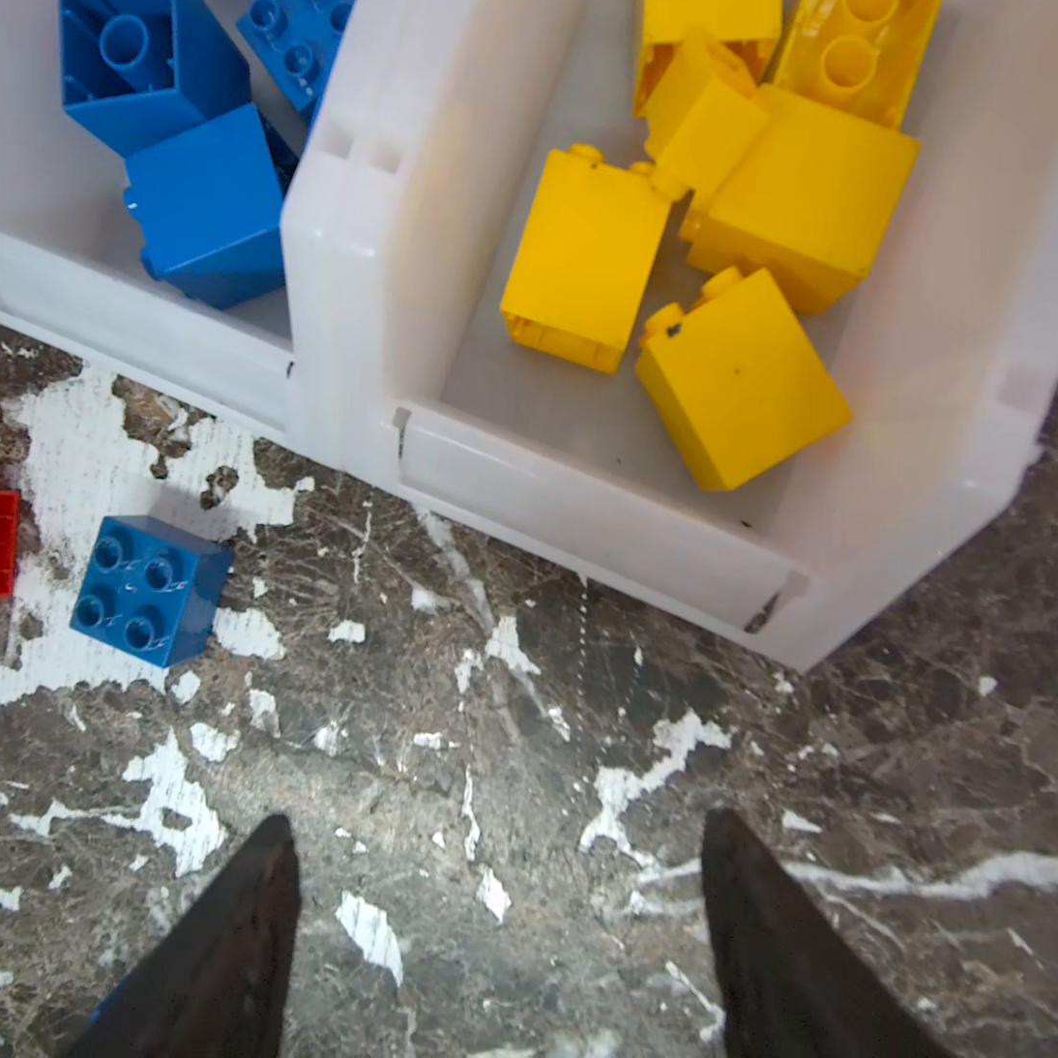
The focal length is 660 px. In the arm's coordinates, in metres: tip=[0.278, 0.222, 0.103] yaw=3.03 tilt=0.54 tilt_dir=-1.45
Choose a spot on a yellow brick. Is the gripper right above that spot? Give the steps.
Yellow brick: pixel (729, 370)
Going straight down, the gripper lands at: (535, 687)
Gap right in the picture ≈ 0.049 m
Gap up in the picture ≈ 0.077 m
Picture right, in the arm's axes = (cos(yaw), sin(yaw)) = (cos(3.03), sin(3.03)) = (-0.994, 0.111)
Picture up, in the arm's axes = (-sin(yaw), cos(yaw)) = (-0.111, -0.994)
Move = gap right × picture right + gap up × picture up = 0.049 × (-0.994, 0.111) + 0.077 × (-0.111, -0.994) = (-0.057, -0.071) m
Target = tip + move = (0.278, 0.222) + (-0.057, -0.071) = (0.221, 0.151) m
Distance to move = √((-0.057)² + (-0.071)²) = 0.091 m
Lined up (within 0.02 m)? 0.091 ≥ 0.02, so no
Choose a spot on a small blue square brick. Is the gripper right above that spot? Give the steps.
Small blue square brick: pixel (156, 580)
Going straight down, the gripper lands at: (535, 687)
Gap right in the picture ≈ -0.103 m
Gap up in the picture ≈ 0.030 m
Picture right, in the arm's axes = (cos(yaw), sin(yaw)) = (cos(3.03), sin(3.03)) = (-0.994, 0.111)
Picture up, in the arm's axes = (-sin(yaw), cos(yaw)) = (-0.111, -0.994)
Move = gap right × picture right + gap up × picture up = -0.103 × (-0.994, 0.111) + 0.030 × (-0.111, -0.994) = (0.099, -0.041) m
Target = tip + move = (0.278, 0.222) + (0.099, -0.041) = (0.377, 0.181) m
Distance to move = √(0.099² + (-0.041)²) = 0.107 m
Lined up (within 0.02 m)? 0.107 ≥ 0.02, so no
